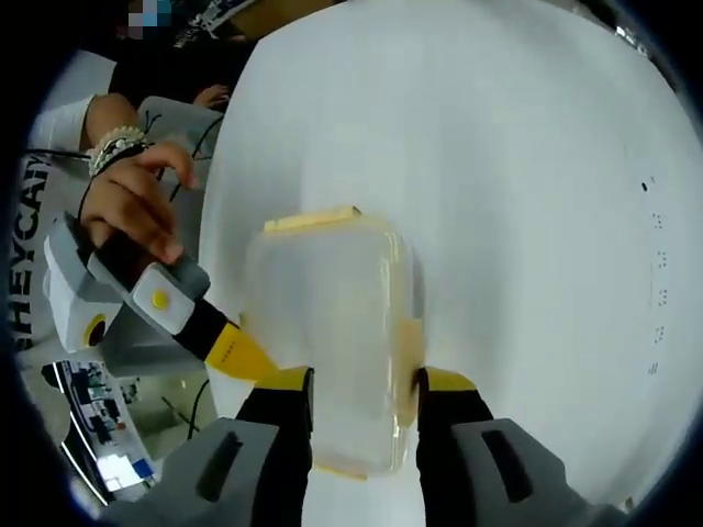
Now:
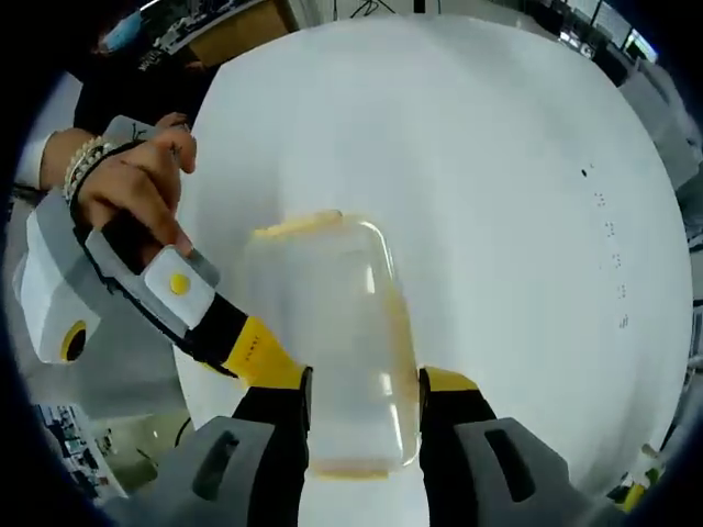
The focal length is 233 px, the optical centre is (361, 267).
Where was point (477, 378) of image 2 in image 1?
hidden
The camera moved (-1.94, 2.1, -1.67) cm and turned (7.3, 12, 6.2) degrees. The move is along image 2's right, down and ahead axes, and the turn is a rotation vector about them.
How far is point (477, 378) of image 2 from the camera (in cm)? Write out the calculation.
Match in image 1: hidden, so can't triangulate
Depth by eye ≈ 17.5 cm
